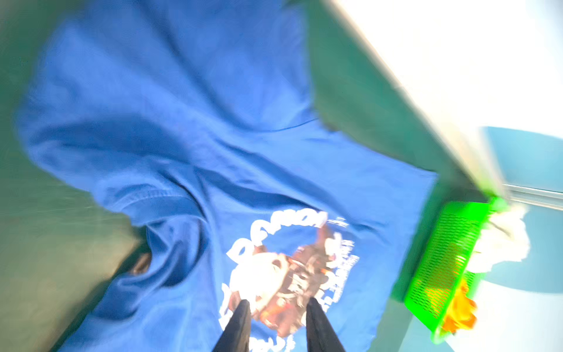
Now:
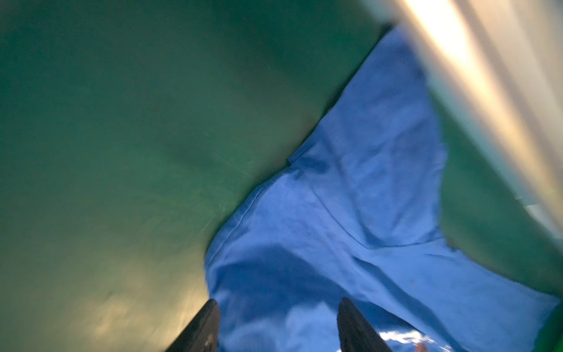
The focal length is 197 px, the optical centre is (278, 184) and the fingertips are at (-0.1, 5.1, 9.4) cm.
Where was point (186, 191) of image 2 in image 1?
out of view
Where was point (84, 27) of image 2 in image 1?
out of view
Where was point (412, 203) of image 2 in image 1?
[276, 84]
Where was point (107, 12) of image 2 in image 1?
out of view
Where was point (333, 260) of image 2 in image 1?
[201, 145]
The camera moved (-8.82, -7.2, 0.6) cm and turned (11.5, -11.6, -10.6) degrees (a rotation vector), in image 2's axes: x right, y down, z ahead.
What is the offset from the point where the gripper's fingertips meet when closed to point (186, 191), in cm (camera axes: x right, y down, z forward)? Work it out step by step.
Same point in image 1: out of view, so can't triangulate
Depth: about 14.2 cm
Right of the camera = (x - centre x) * depth / focal length = (186 - 278) * 14.2 / 197 = -6.6 cm
Down from the camera = (y - centre y) * depth / focal length = (191 - 184) * 14.2 / 197 = 0.5 cm
Offset = (right, down, depth) - fingertips = (-6.6, 0.5, 14.2) - (-0.1, 5.1, 9.4) = (-6.5, -4.6, 4.8) cm
Between the fingers? no
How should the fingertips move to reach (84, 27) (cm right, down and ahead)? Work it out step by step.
Same point in image 1: out of view, so can't triangulate
Depth: about 11.2 cm
Right of the camera: about -11.0 cm
Down from the camera: about -8.4 cm
Offset = (right, down, depth) - fingertips = (-11.0, -8.4, 11.2) - (-0.1, 5.1, 9.4) = (-10.9, -13.5, 1.8) cm
Between the fingers? no
